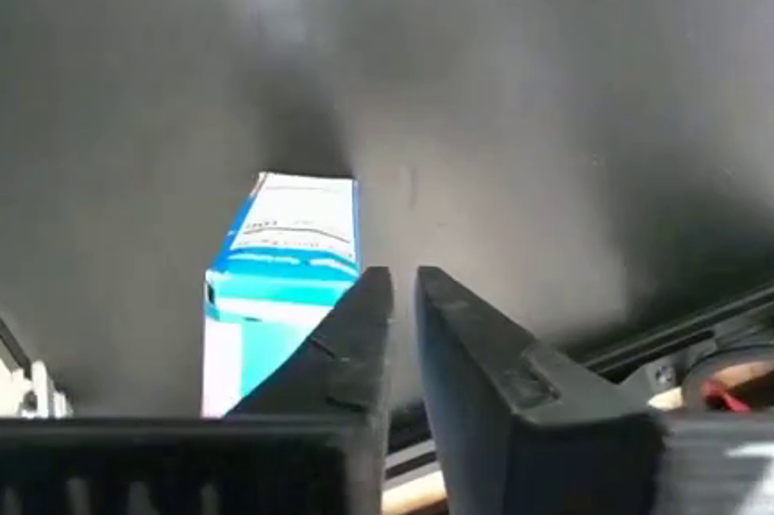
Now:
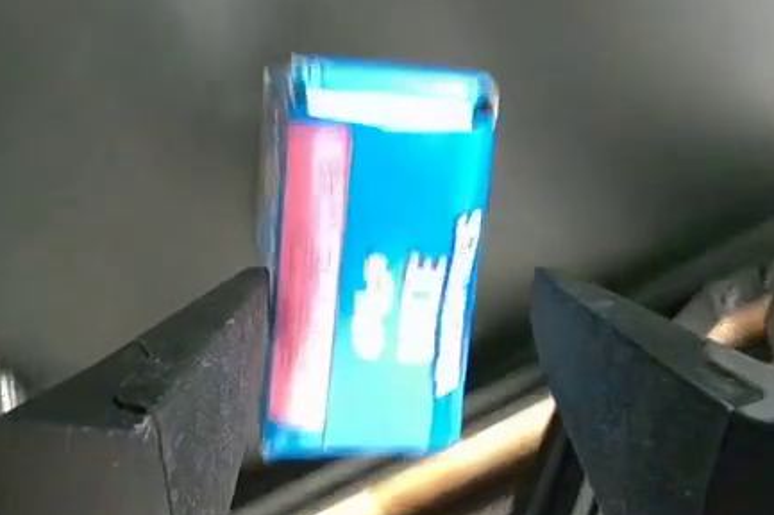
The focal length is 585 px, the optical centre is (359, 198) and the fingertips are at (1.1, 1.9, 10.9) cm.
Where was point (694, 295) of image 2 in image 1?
[633, 369]
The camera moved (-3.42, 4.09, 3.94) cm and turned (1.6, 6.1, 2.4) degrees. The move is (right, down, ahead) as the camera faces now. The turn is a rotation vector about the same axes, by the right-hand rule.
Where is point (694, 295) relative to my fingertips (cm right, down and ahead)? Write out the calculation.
In image 1: (633, 369)
Lens distortion: small
Corrected for the turn = (633, 369) rotated by (-1.6, -6.1, -2.4) degrees = (569, 369)
Shift in x = 569 - 694 = -125 px
Pixels from centre = 569 - 359 = 210 px
Depth = (focal length * move right - pixels from centre * move ahead) / shift = (585 * (-3.42) - 210 * 3.94) / (-125) = (-2000.7 - 827.4) / (-125) = -2828.1 / (-125) = 22.6 cm
Right of the camera ≈ 13.1 cm
Down from the camera ≈ 3.8 cm
Offset = (right, down, depth) - fingertips = (13.1, 3.8, 22.6) - (1.1, 1.9, 10.9) = (12.0, 1.9, 11.7) cm
Between the fingers? no
